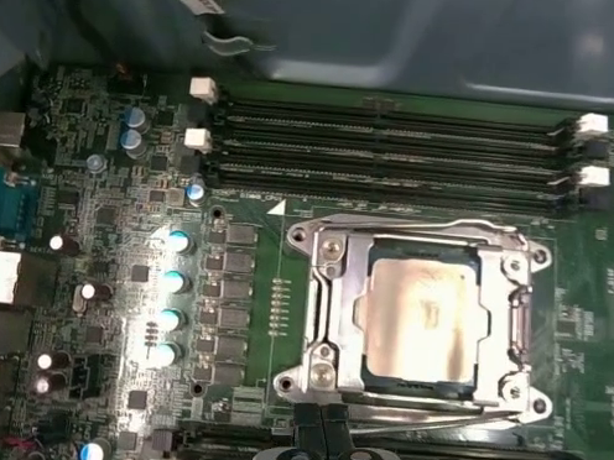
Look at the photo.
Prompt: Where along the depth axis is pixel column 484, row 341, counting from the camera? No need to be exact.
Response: ~0.18 m

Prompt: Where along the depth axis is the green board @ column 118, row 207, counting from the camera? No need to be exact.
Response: ~0.19 m

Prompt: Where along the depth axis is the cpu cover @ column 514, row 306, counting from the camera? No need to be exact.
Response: ~0.18 m

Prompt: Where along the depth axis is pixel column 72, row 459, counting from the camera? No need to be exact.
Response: ~0.17 m

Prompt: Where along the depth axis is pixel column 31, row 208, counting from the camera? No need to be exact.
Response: ~0.18 m

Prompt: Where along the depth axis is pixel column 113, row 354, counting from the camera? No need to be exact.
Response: ~0.18 m

